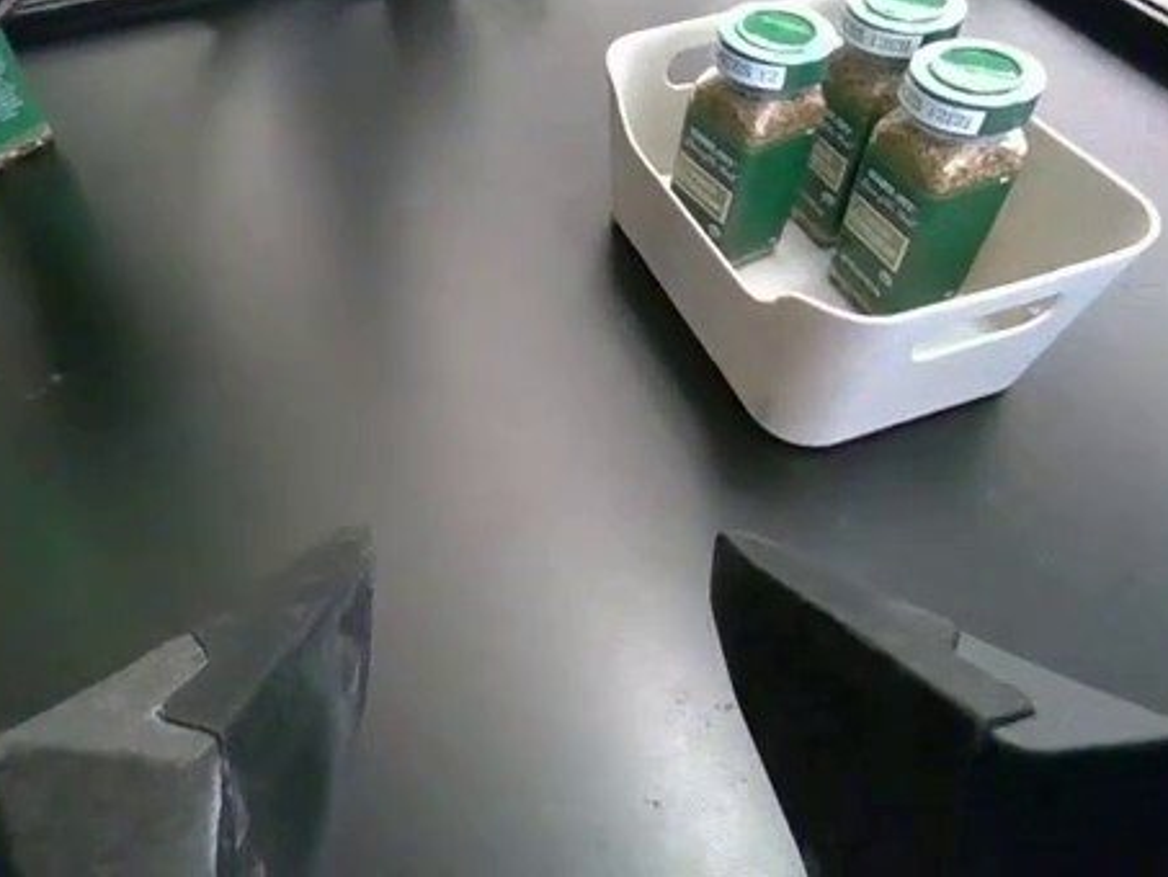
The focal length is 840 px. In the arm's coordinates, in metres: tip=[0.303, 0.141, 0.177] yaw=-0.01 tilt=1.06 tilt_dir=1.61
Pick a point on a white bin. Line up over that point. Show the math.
White bin: at (834, 372)
Where the gripper would land: (551, 870)
Error right in the picture ≈ 0.109 m
Error up in the picture ≈ 0.144 m
Picture right, in the arm's axes = (cos(yaw), sin(yaw)) = (cos(-0.01), sin(-0.01)) = (1.000, -0.010)
Picture up, in the arm's axes = (-sin(yaw), cos(yaw)) = (0.010, 1.000)
Move = error right × picture right + error up × picture up = 0.109 × (1.000, -0.010) + 0.144 × (0.010, 1.000) = (0.110, 0.143) m
New position = tip + move = (0.303, 0.141) + (0.110, 0.143) = (0.413, 0.284) m
Distance to move = √(0.110² + 0.143²) = 0.180 m
Lined up to begin with (within 0.02 m)? 0.180 ≥ 0.02, so no
